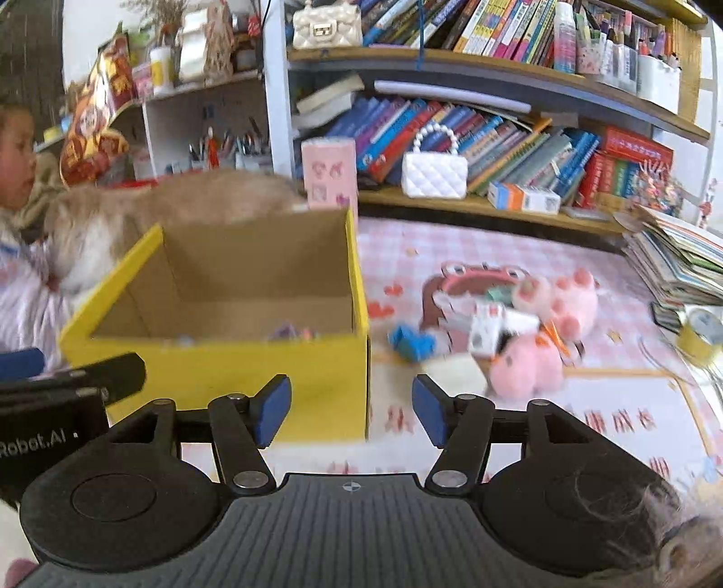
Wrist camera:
Which has the larger distance to the camera, the spot at pixel (129, 453) or the spot at pixel (363, 124)? Answer in a sentence.
For the spot at pixel (129, 453) versus the spot at pixel (363, 124), the deeper object is the spot at pixel (363, 124).
Estimate the real-world distance between the spot at pixel (404, 125) and the spot at pixel (144, 230). Answer in a sentence.
The estimated distance from the spot at pixel (144, 230) to the spot at pixel (404, 125) is 52.1 centimetres.
closer one? the spot at pixel (144, 230) / the spot at pixel (404, 125)
Answer in a sentence.
From the camera's viewpoint, the closer of the spot at pixel (144, 230) and the spot at pixel (404, 125) is the spot at pixel (144, 230).
For this image, determine the depth of the spot at pixel (332, 327). Answer in a sentence.
From where the picture was taken, the spot at pixel (332, 327) is about 38.7 centimetres away.
How far is the spot at pixel (123, 267) from the spot at pixel (363, 124)? Answer in a sentence.
The spot at pixel (363, 124) lies at a distance from the spot at pixel (123, 267) of about 54.5 centimetres.
